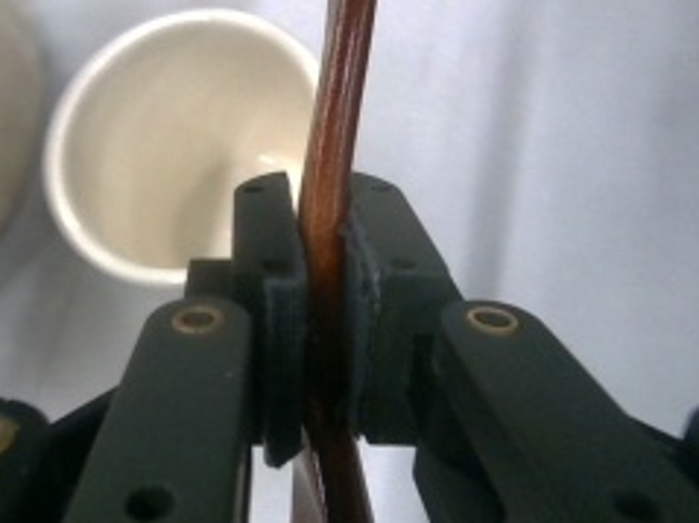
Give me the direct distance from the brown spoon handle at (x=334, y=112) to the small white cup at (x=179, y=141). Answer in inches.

Just about 3.3 inches.

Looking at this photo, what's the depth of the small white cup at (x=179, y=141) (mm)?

Approximately 171 millimeters.

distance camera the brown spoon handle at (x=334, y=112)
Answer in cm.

10.0 centimeters from the camera.

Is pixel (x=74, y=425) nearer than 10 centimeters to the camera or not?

Yes.

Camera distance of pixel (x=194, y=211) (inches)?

Estimated at 7.6 inches.

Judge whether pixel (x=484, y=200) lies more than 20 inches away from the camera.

No.

